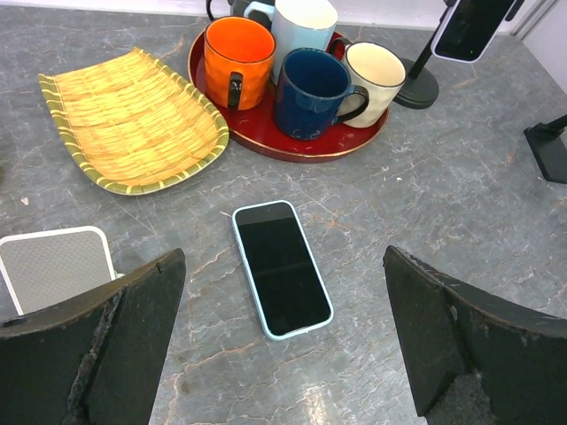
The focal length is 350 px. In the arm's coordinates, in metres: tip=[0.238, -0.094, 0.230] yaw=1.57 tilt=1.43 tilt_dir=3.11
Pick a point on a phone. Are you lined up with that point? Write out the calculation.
Phone: at (294, 305)
Where the gripper would land if lowered straight down: (236, 350)
Gap right in the image ≈ 0.055 m
Gap up in the image ≈ 0.043 m
Image right, in the arm's axes = (cos(yaw), sin(yaw)) = (cos(1.57), sin(1.57)) = (0.001, 1.000)
Image up, in the arm's axes = (-sin(yaw), cos(yaw)) = (-1.000, 0.001)
Move = gap right × image right + gap up × image up = 0.055 × (0.001, 1.000) + 0.043 × (-1.000, 0.001) = (-0.043, 0.055) m
New position = tip + move = (0.238, -0.094) + (-0.043, 0.055) = (0.195, -0.039) m
Distance to move = √((-0.043)² + 0.055²) = 0.070 m
Lined up (within 0.02 m)? 0.070 ≥ 0.02, so no
